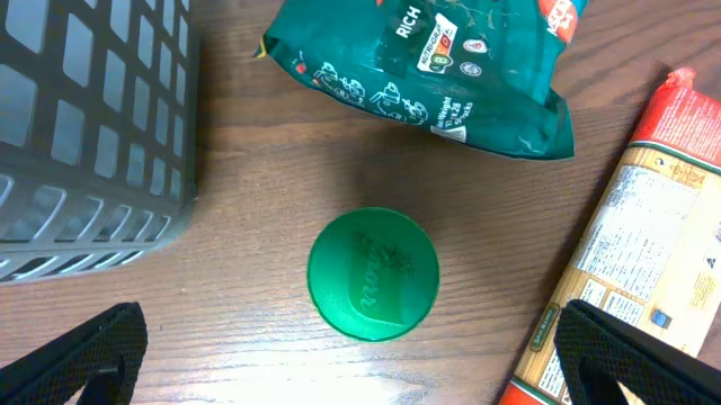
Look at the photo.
| estimated width of the green-lidded can (inches) | 2.5 |
| greater camera distance (the green-lidded can, the orange-red box) | orange-red box |
| Distance (the green-lidded can at pixel [374, 273], the orange-red box at pixel [642, 259]) (inches) | 7.0 |
